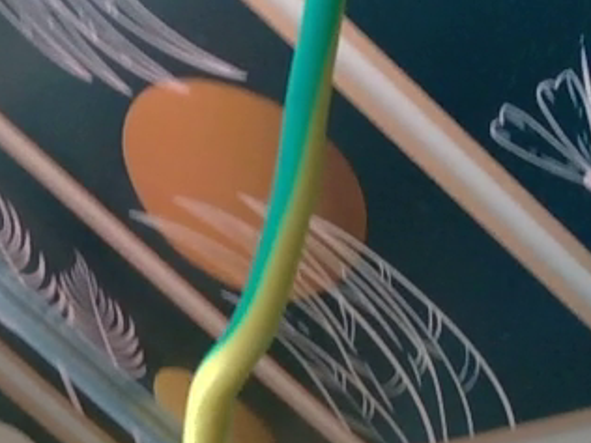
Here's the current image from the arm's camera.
1. Depth to the spot at 21,187, please.
A. 50.0 centimetres
B. 75.9 centimetres
B. 75.9 centimetres
2. does the camera sit more than 30 centimetres from the spot at 202,64
A. No
B. Yes
B. Yes
3. Of the two, the spot at 8,262 and the spot at 302,270, which one is farther back?
A. the spot at 302,270
B. the spot at 8,262
B. the spot at 8,262
4. Checking: how far is the spot at 590,79 from my camera right now?
A. 22.9 centimetres
B. 12.1 centimetres
C. 43.3 centimetres
C. 43.3 centimetres
5. How far off is the spot at 30,225 from whoever took this picture?
A. 80.1 centimetres
B. 44.5 centimetres
C. 24.7 centimetres
D. 13.7 centimetres
A. 80.1 centimetres
